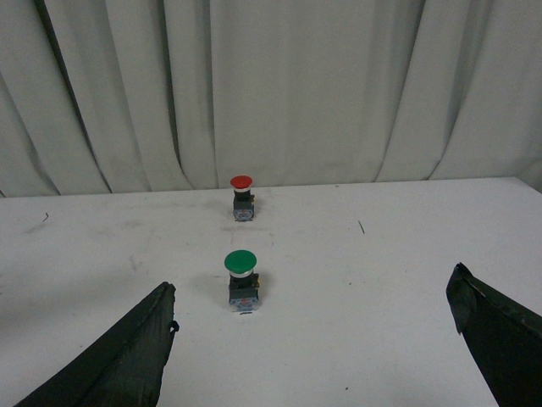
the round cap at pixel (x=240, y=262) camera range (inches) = 15.5
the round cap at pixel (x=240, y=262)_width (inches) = 1.4
